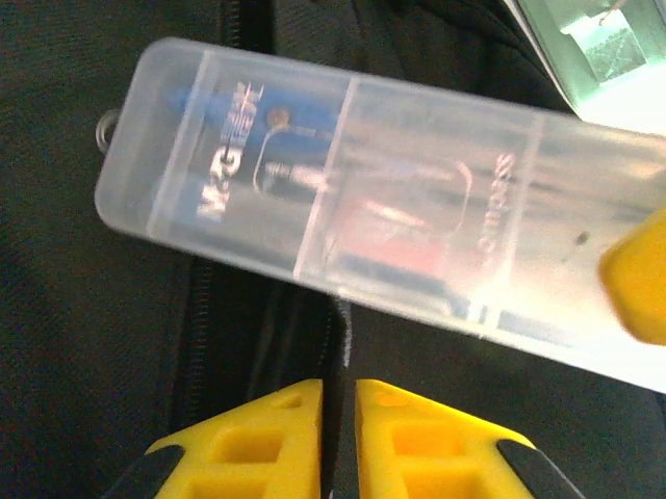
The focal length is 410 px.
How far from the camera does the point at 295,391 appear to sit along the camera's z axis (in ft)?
0.275

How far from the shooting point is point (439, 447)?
72 mm

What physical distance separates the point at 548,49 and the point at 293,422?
38.2cm

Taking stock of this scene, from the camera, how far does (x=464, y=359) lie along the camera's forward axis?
0.191 meters

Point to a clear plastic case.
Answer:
[364, 229]

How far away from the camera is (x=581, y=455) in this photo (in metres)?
0.216

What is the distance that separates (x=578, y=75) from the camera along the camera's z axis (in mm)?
338

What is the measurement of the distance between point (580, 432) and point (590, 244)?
18.3 cm

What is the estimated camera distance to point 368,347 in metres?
0.168

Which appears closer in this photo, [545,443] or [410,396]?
[410,396]

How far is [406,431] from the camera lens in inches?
2.77

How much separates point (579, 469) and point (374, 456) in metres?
0.213

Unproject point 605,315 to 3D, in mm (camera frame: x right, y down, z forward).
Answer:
(55, 14, 83)

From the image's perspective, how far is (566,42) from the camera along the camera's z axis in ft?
1.067

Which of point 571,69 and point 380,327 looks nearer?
point 380,327

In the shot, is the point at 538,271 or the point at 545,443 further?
the point at 545,443

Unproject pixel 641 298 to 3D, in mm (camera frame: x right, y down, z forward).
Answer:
(45, 7, 59)
